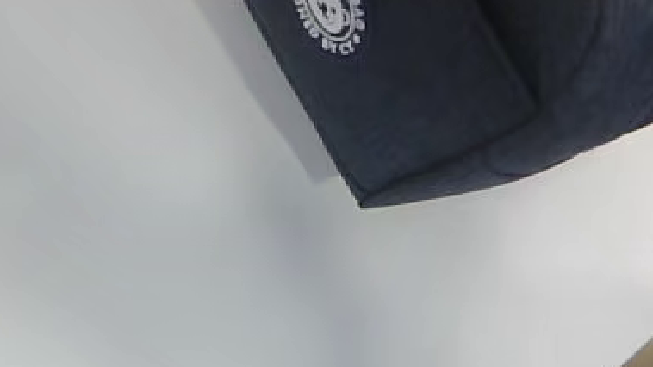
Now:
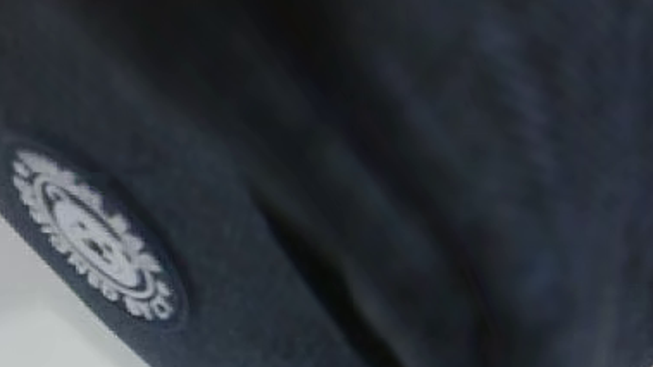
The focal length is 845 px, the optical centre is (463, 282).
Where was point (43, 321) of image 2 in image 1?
[200, 65]
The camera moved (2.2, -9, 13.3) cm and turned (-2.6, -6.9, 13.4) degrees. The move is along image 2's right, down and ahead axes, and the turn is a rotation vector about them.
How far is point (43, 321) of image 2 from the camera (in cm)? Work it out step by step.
Same point in image 1: (200, 65)
Lens distortion: small
With the camera's turn undone = (200, 65) rotated by (2.6, 6.9, -13.4) degrees = (259, 86)
Shift in y = 86 - 321 = -235 px
Pixels from centre = 86 - 282 = -196 px
Depth = (focal length · move down - pixels from centre · move ahead) / shift = (845 · (-9) - (-196) · 13.3) / (-235) = (-7605 - (-2606.8)) / (-235) = -4998.2 / (-235) = 21.3 cm
